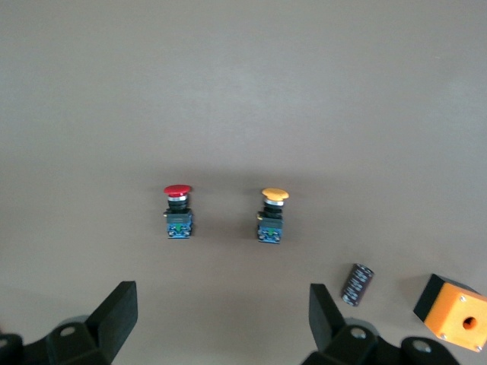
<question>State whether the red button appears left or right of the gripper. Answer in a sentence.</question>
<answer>I'd say left.</answer>
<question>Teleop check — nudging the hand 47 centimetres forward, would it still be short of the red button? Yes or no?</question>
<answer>no</answer>
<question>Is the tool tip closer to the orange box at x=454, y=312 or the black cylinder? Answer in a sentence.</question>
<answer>My pick is the black cylinder.</answer>
